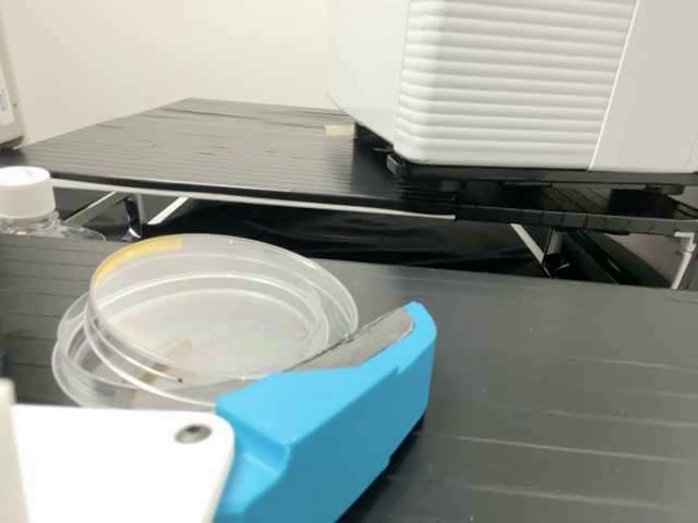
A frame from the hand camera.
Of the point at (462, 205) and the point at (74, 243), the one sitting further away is the point at (462, 205).
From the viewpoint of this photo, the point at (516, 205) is 15.3 inches away.
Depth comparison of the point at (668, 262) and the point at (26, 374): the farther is the point at (668, 262).
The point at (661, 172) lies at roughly 13.4 inches from the camera.
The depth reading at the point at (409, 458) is 5.6 inches.
